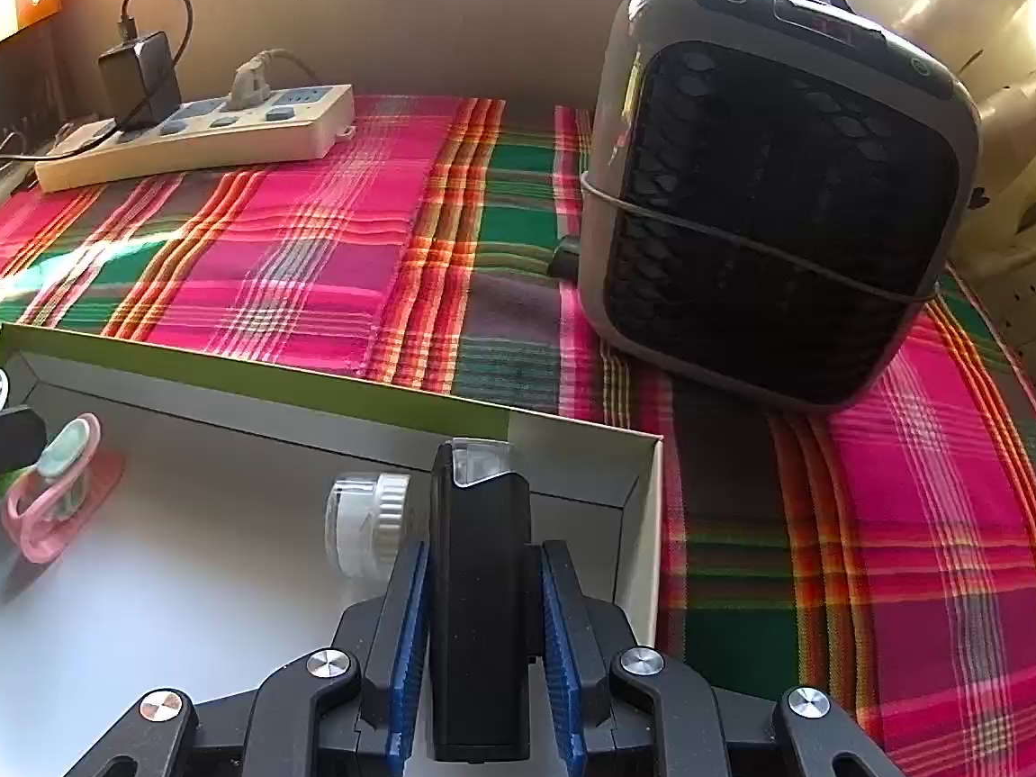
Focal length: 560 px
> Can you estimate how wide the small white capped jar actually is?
1.9 centimeters
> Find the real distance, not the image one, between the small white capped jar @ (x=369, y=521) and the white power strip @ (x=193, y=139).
29.8 centimeters
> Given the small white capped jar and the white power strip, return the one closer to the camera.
the small white capped jar
